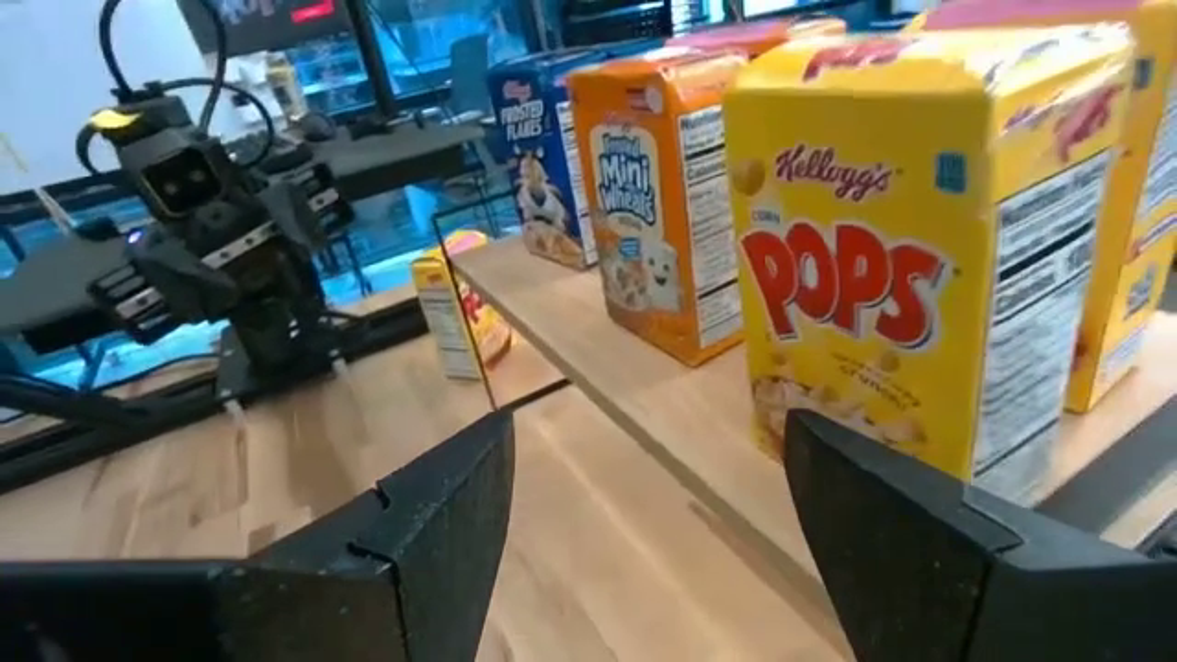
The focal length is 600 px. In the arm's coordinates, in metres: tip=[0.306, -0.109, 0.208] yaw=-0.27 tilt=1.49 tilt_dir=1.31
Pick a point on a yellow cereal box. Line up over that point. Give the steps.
Yellow cereal box: at (916, 192)
Where the gripper would land: below the picture
Gap right in the picture ~ 0.060 m
Gap up in the picture ~ 0.031 m
Picture right, in the arm's axes = (cos(yaw), sin(yaw)) = (cos(-0.27), sin(-0.27)) = (0.964, -0.267)
Picture up, in the arm's axes = (-sin(yaw), cos(yaw)) = (0.267, 0.964)
Move = gap right * picture right + gap up * picture up = 0.060 * (0.964, -0.267) + 0.031 * (0.267, 0.964) = (0.066, 0.014) m
Goal = tip + move = (0.306, -0.109) + (0.066, 0.014) = (0.372, -0.095) m
Length of the move = sqrt(0.066**2 + 0.014**2) = 0.067 m
Lined up to begin with (within 0.02 m)? 0.067 >= 0.02, so no
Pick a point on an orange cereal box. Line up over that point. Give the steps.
Orange cereal box: at (648, 116)
Where the gripper would land: below the picture
Gap right in the picture ~ 0.014 m
Gap up in the picture ~ 0.142 m
Picture right, in the arm's axes = (cos(yaw), sin(yaw)) = (cos(-0.27), sin(-0.27)) = (0.964, -0.267)
Picture up, in the arm's axes = (-sin(yaw), cos(yaw)) = (0.267, 0.964)
Move = gap right * picture right + gap up * picture up = 0.014 * (0.964, -0.267) + 0.142 * (0.267, 0.964) = (0.051, 0.133) m
Goal = tip + move = (0.306, -0.109) + (0.051, 0.133) = (0.357, 0.024) m
Length of the move = sqrt(0.051**2 + 0.133**2) = 0.142 m
Lined up to begin with (within 0.02 m)? 0.142 >= 0.02, so no
